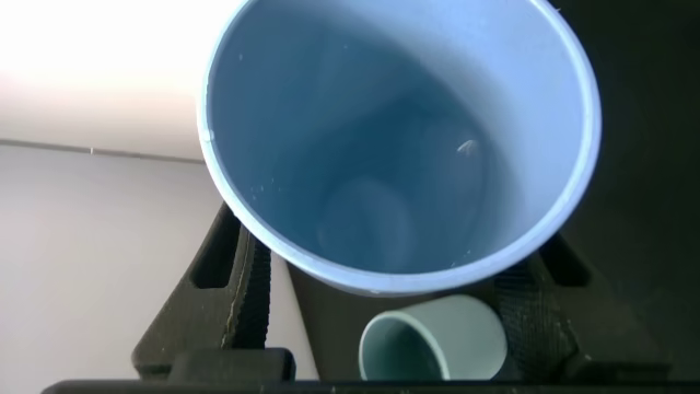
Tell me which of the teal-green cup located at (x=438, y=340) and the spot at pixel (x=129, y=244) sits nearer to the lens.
the teal-green cup located at (x=438, y=340)
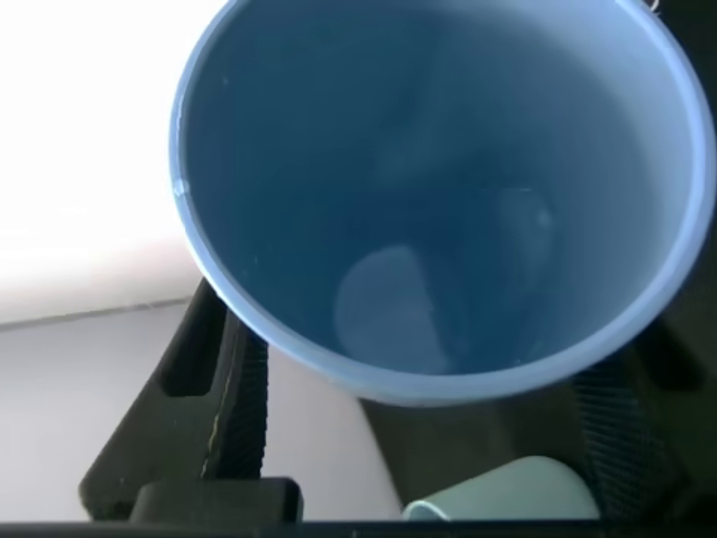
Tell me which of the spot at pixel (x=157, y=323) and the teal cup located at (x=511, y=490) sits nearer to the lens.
the teal cup located at (x=511, y=490)
